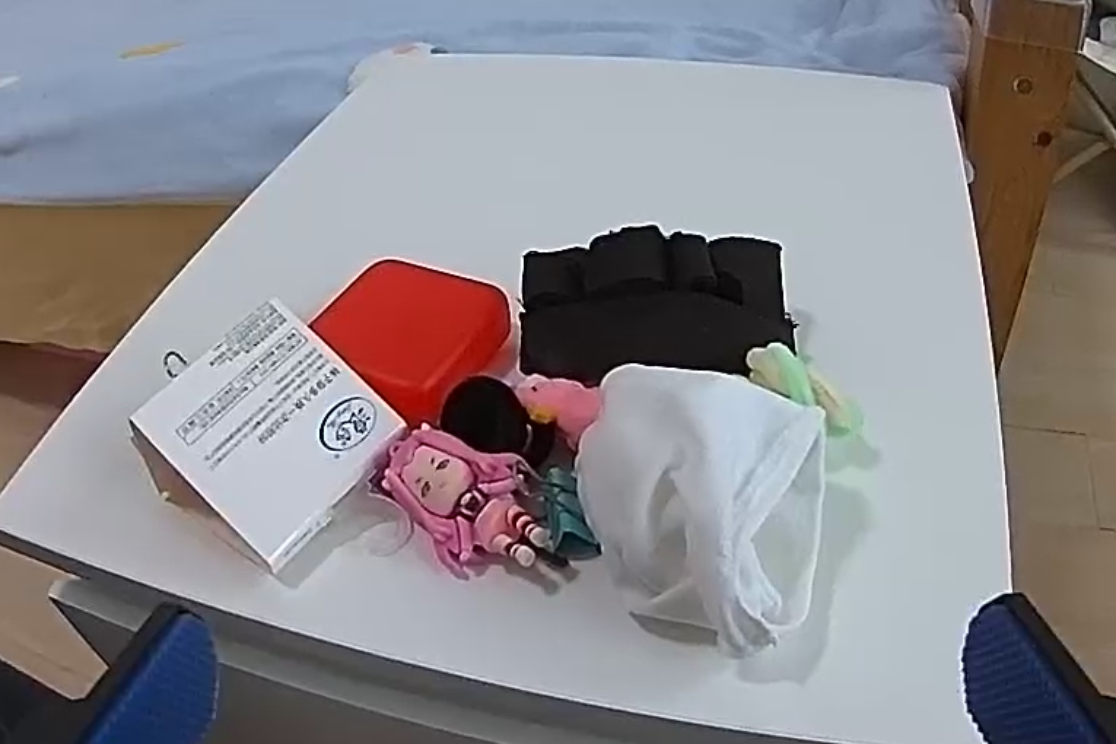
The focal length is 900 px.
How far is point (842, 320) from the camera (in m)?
0.325
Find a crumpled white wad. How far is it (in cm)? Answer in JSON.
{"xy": [708, 487], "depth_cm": 21.2}
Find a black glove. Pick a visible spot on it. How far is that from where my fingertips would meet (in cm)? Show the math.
Where the fingertips would meet: at (592, 606), depth ~ 12.9 cm
Black glove: at (649, 298), depth ~ 28.8 cm
Ahead = object depth - fingertip depth = 28.8 - 12.9 = 15.9 cm
Right of the fingertips ~ 2.0 cm
Down from the fingertips ~ -5.6 cm
Distance = sqrt(ahead**2 + right**2 + down**2) = sqrt(15.9**2 + 2.0**2 + (-5.6)**2) = 17.0 cm
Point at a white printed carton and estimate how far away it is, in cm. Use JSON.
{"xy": [256, 429], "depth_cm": 26.0}
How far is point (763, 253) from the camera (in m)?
0.302
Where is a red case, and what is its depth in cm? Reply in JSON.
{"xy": [416, 320], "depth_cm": 31.3}
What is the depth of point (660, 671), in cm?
22.7
